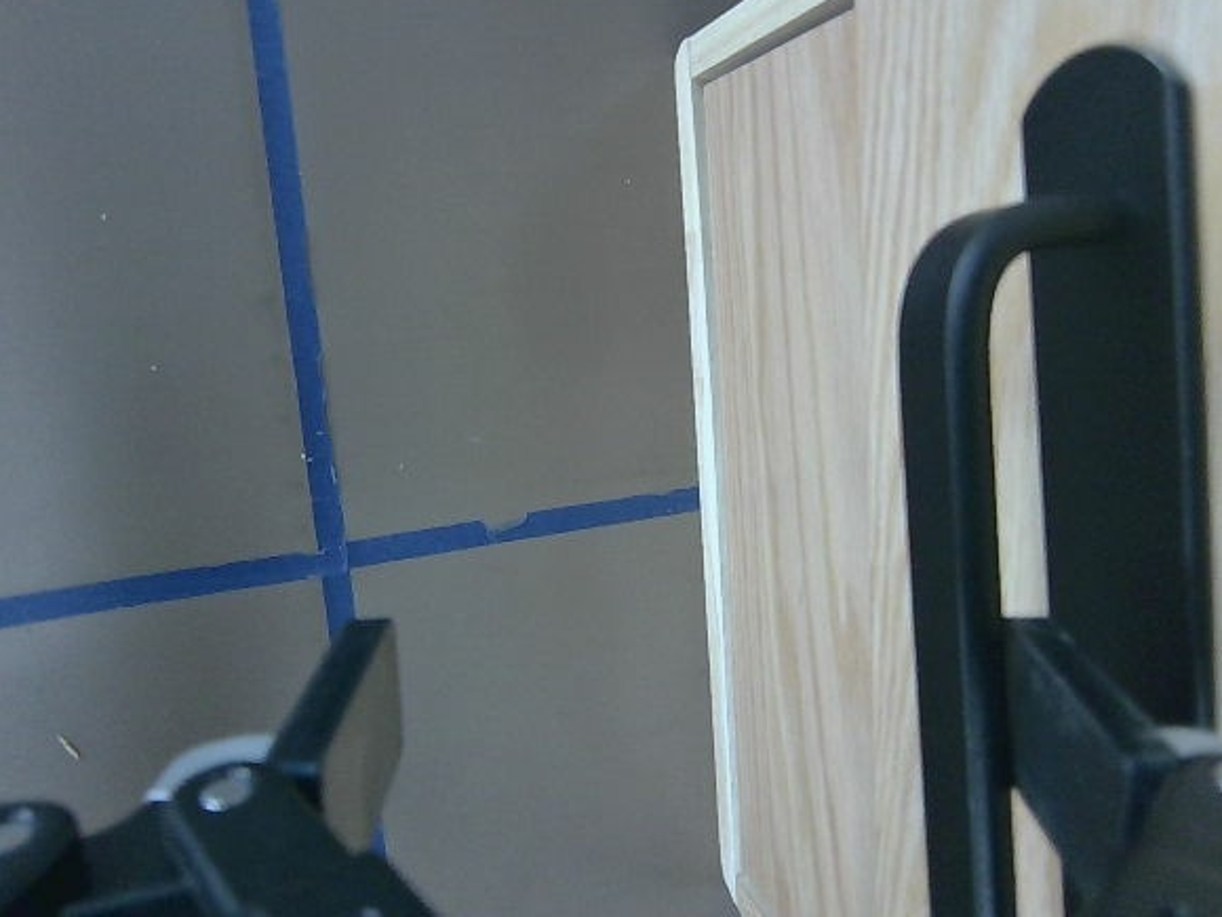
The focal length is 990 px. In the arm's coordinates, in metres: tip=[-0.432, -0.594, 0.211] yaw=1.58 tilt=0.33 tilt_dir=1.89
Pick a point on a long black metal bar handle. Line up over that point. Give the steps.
Long black metal bar handle: at (955, 275)
Where the gripper would land: (486, 461)
Error right in the picture: about 0.033 m
Error up in the picture: about 0.059 m
Picture right, in the arm's axes = (cos(yaw), sin(yaw)) = (cos(1.58), sin(1.58)) = (-0.009, 1.000)
Picture up, in the arm's axes = (-sin(yaw), cos(yaw)) = (-1.000, -0.009)
Move = error right * picture right + error up * picture up = 0.033 * (-0.009, 1.000) + 0.059 * (-1.000, -0.009) = (-0.059, 0.032) m
Goal = tip + move = (-0.432, -0.594) + (-0.059, 0.032) = (-0.491, -0.562) m
Distance to move = sqrt((-0.059)^2 + 0.032^2) = 0.067 m
Already lined up (within 0.02 m)? 0.067 >= 0.02, so no
